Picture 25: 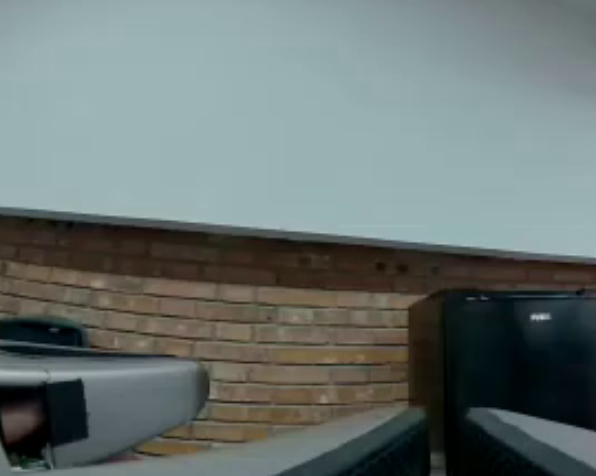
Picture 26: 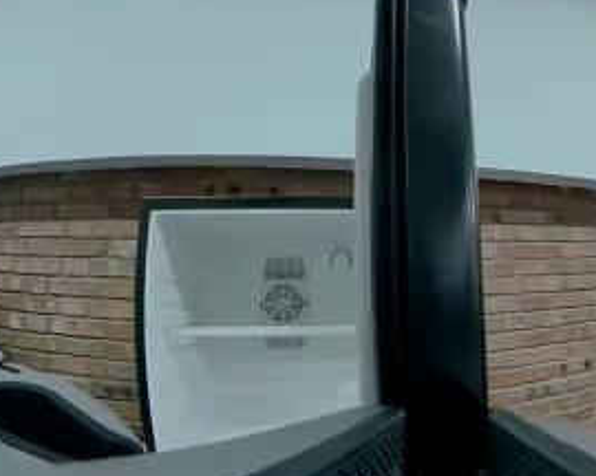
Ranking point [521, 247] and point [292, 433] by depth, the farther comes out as point [521, 247].
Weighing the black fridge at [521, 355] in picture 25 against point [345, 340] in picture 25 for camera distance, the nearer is the black fridge at [521, 355] in picture 25.
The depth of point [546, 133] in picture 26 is 82.8 centimeters.
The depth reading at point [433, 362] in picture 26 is 9.7 centimeters.
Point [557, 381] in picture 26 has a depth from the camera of 79.6 centimeters.
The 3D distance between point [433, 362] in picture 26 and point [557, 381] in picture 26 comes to 112.4 centimeters.
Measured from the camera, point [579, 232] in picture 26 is 86.3 centimeters away.
